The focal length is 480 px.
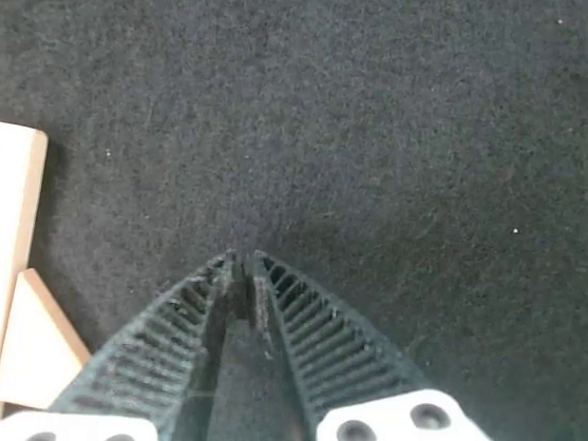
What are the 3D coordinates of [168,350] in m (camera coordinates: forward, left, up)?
(0.093, 0.024, -0.025)

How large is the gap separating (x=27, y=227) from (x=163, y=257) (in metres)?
0.037

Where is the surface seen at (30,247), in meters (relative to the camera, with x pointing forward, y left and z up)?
(0.134, 0.074, -0.008)

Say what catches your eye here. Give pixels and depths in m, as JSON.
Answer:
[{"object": "pale wooden triangle", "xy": [36, 345], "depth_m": 0.130}]

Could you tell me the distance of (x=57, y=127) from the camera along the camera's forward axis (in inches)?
5.31

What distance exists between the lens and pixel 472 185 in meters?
0.140

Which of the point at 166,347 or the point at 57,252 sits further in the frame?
the point at 57,252

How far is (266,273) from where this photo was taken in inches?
4.62

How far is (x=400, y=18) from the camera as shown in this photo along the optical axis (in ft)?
0.455

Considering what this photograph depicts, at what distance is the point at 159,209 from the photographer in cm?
13.6

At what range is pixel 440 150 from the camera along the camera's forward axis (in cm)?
13.9

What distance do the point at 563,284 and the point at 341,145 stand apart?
0.248ft

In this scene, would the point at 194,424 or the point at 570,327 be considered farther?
the point at 570,327

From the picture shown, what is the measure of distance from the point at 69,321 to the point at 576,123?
157 mm

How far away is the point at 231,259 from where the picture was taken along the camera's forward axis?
12.3cm

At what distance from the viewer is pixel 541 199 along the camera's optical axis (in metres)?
0.141

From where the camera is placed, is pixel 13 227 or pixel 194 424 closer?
pixel 194 424

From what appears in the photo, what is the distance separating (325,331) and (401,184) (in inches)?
2.29
